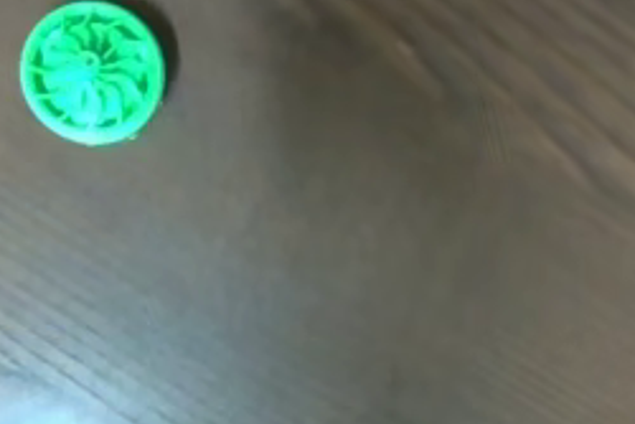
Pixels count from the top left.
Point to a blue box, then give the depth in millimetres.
I don't see any blue box in this image.
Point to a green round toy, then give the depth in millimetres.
95,72, 302 mm
